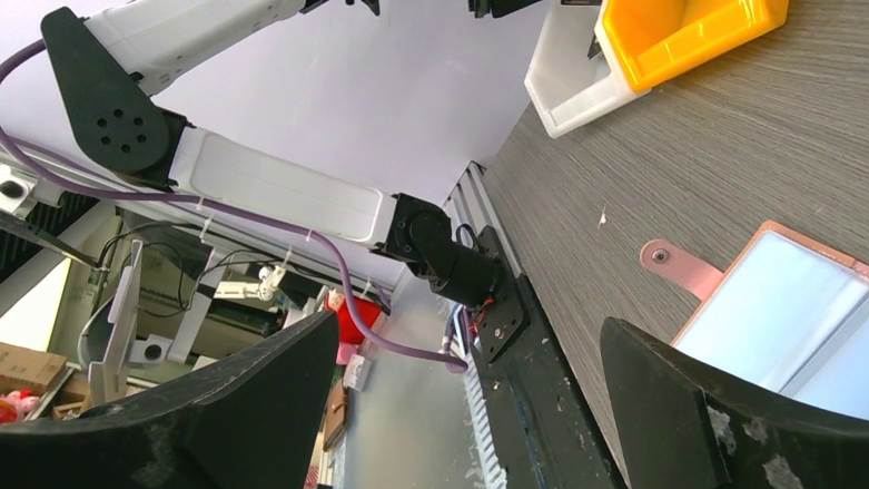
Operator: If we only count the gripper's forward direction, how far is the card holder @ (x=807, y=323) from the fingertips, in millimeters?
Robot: 50 millimeters
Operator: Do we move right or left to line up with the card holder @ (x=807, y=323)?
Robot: right
